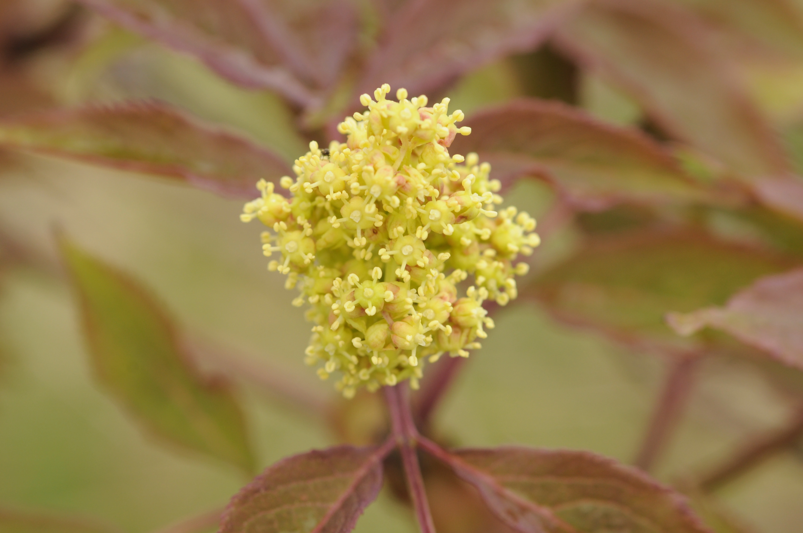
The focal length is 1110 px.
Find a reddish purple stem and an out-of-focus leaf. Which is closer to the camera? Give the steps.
Reddish purple stem: pixel (666, 411), depth ≈ 23.0 cm
Out-of-focus leaf: pixel (649, 282), depth ≈ 19.8 cm
Depths: 19.8 < 23.0
Closer to the camera: out-of-focus leaf
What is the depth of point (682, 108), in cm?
21.2
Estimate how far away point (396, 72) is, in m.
0.183
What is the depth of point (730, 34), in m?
0.239
